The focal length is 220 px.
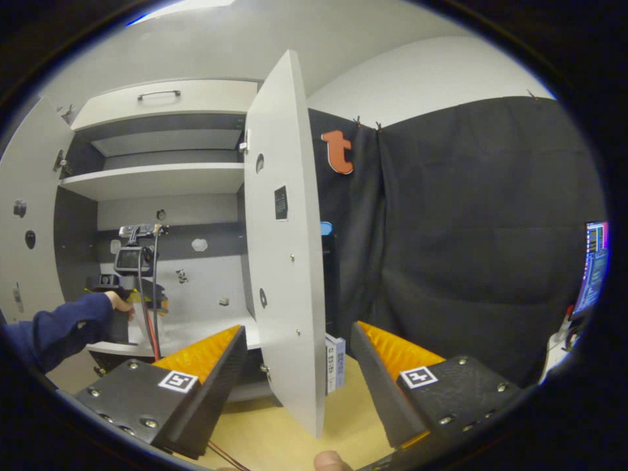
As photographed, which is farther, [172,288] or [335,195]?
[335,195]

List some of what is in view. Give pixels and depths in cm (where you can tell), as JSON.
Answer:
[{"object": "light wooden table", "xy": [275, 438]}, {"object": "cabinet", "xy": [164, 196], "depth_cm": 51.8}, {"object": "black cloth wall", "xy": [465, 229], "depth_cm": 76.3}, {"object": "blue sleeve", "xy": [59, 327]}, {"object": "small box", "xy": [334, 363], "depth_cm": 53.9}, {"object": "bright screen", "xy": [593, 265]}]

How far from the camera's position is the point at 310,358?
199 millimetres

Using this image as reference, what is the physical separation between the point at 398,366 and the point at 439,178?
102.1cm

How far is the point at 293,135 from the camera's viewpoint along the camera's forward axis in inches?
7.92

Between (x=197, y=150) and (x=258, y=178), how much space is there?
0.44m

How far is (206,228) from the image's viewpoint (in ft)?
1.97

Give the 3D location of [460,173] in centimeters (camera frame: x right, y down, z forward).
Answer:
(69.0, -32.9, 76.7)

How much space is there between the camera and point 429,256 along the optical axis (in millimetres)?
888

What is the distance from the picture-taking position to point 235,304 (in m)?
0.64

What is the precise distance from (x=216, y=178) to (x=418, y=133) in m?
1.04

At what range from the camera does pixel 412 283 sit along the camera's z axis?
37.22 inches

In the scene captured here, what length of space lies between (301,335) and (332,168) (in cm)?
87.8

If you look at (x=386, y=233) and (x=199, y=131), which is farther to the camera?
(x=386, y=233)

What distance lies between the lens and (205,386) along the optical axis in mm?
61

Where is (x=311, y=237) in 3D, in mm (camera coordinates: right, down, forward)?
(-3, 2, 191)

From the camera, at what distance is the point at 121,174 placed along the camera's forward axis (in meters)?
0.28

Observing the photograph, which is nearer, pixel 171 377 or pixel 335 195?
pixel 171 377
